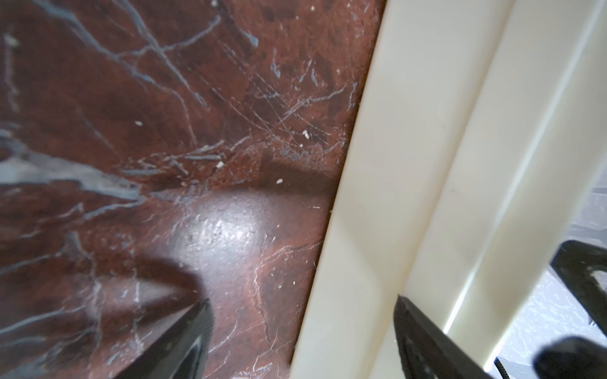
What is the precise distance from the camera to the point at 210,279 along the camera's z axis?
0.102 m

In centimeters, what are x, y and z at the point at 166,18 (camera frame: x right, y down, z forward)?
(-4.0, -4.7, 6.3)

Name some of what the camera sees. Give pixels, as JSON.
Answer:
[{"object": "cream side wall", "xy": [394, 164]}]

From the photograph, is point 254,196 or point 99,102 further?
point 254,196

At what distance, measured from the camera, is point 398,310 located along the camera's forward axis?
9.0cm

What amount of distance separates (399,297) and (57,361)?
0.429 ft

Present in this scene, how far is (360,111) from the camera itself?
0.121 metres

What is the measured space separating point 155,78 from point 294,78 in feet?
0.171

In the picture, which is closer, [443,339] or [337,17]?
[443,339]

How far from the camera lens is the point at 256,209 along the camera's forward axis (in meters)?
0.105

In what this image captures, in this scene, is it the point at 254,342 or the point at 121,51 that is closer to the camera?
the point at 121,51

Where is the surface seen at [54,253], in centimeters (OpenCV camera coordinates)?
(-7.6, 1.9, 6.5)

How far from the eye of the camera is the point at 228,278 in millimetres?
108

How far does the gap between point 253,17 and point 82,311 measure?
11.5cm

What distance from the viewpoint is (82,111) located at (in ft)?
0.193

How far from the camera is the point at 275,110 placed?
0.306ft

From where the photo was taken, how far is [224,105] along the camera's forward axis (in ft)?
0.264

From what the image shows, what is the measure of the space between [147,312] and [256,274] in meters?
0.049
